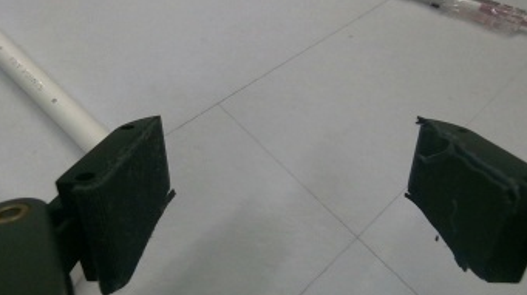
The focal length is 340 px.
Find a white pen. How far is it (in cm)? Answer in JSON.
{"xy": [23, 73], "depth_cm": 15.8}
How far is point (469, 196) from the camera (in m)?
0.080
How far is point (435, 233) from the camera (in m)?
0.142
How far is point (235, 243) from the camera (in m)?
0.134
